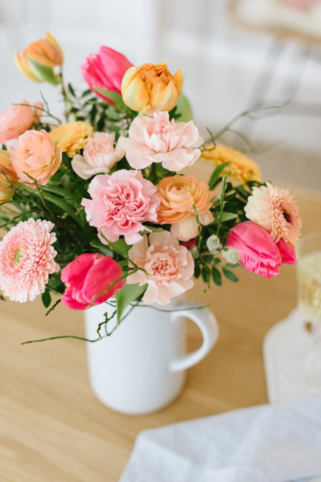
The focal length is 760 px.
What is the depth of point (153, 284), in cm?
68.0
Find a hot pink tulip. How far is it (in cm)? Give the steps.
Location: (259, 249)
Edge pixels: (230, 231), (293, 263)
Size in pixels = sqrt((293 - 230)^2 + (263 - 231)^2) = 71 px
True size ≈ 6.3 cm
Distance from the camera = focal length * true size / size in pixels = 760 * 6.3 / 71 = 67.4 cm
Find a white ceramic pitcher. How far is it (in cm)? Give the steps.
Location: (144, 354)
Edge pixels: (93, 388), (211, 312)
Size in pixels = sqrt((211 - 93)^2 + (388 - 312)^2) = 140 px
True size ≈ 16.3 cm
Distance from the camera = focal length * true size / size in pixels = 760 * 16.3 / 140 = 88.5 cm
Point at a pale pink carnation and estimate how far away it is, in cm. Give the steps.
Location: (121, 204)
Edge pixels: (91, 225), (152, 184)
Size in pixels = sqrt((152 - 91)^2 + (225 - 184)^2) = 73 px
True size ≈ 6.5 cm
Distance from the camera = focal length * true size / size in pixels = 760 * 6.5 / 73 = 67.7 cm
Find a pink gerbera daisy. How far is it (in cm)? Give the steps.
Location: (275, 212)
Edge pixels: (253, 188), (298, 238)
Size in pixels = sqrt((298 - 253)^2 + (238 - 188)^2) = 67 px
True size ≈ 6.2 cm
Distance from the camera = focal length * true size / size in pixels = 760 * 6.2 / 67 = 70.3 cm
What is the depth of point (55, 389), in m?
0.97
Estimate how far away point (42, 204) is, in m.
0.78
